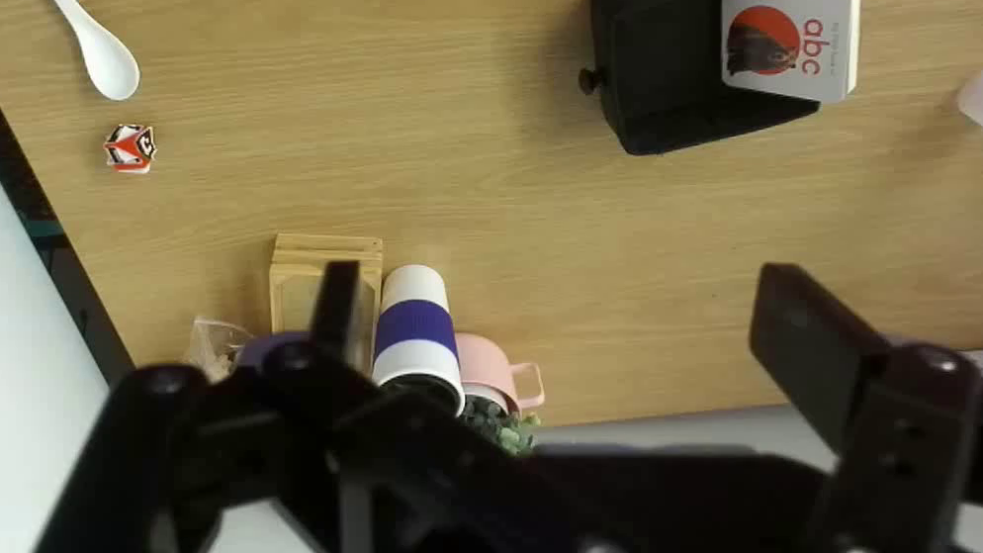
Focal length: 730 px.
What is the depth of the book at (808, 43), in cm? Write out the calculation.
True size ≈ 10.8 cm
Edges: (722, 43), (858, 43)
Apparent size = 858 - 722 = 136 px
Distance = focal length × true size / apparent size = 730 × 10.8 / 136 = 58.0 cm
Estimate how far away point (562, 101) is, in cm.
68.7
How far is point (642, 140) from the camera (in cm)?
66.3
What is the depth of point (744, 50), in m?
0.62
